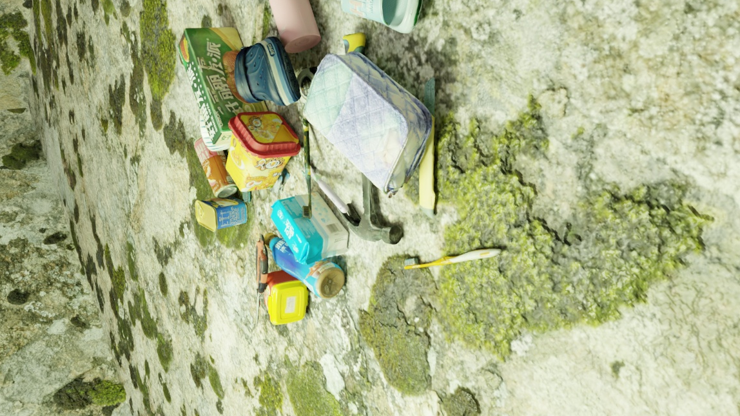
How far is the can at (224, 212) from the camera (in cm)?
133.4
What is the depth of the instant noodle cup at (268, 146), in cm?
110.7
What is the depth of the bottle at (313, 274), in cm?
111.3
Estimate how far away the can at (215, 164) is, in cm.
134.7
